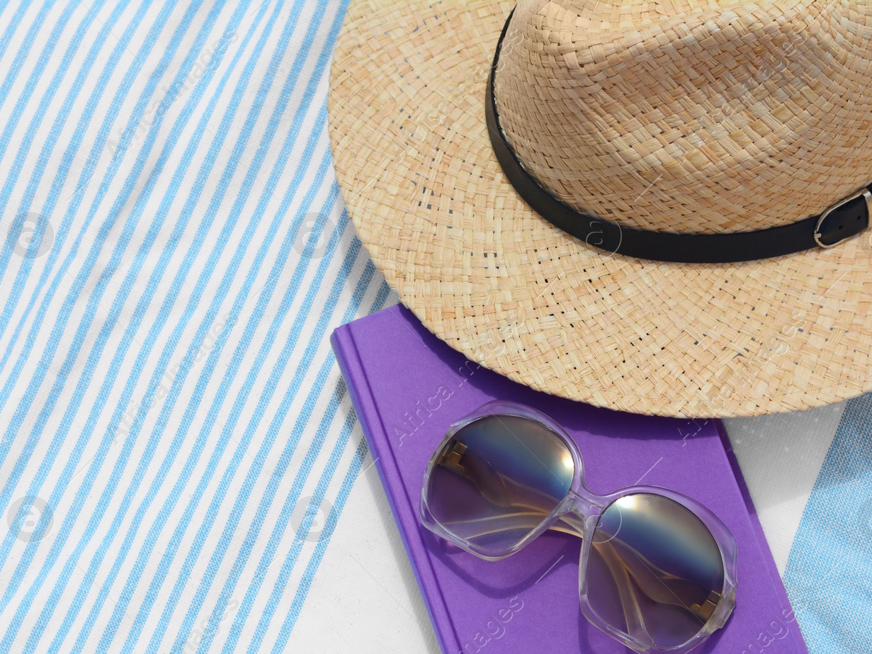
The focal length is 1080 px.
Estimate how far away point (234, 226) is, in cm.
55.0
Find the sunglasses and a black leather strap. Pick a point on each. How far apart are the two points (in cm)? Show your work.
Sunglasses: pixel (618, 531), depth ≈ 45.5 cm
Black leather strap: pixel (741, 243), depth ≈ 43.9 cm
Offset in the image plane ≈ 12.8 cm
Depth offset = 45.5 - 43.9 = 1.6 cm
Distance = √(offset in the image plane² + depth offset²) = √(12.8² + 1.6²) = 12.9 cm
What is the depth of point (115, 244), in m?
0.55
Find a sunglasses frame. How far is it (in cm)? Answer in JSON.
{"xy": [586, 523], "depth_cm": 46.0}
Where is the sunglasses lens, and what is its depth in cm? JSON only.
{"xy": [654, 570], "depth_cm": 45.3}
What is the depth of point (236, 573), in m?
0.52
